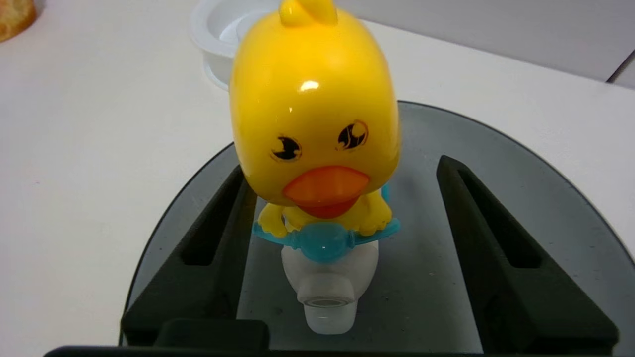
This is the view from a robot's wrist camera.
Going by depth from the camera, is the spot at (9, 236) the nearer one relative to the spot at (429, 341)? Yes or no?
No.

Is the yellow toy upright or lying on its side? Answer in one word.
Upright

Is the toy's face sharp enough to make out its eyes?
Yes, the face is in clear focus and both eyes are easy to make out.

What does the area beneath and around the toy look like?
There is a round, dark grey surface beneath the toy, with a pale white surface around it.

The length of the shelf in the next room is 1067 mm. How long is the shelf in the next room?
1067 mm

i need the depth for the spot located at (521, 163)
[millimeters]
192

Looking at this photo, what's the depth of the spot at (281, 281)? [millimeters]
175

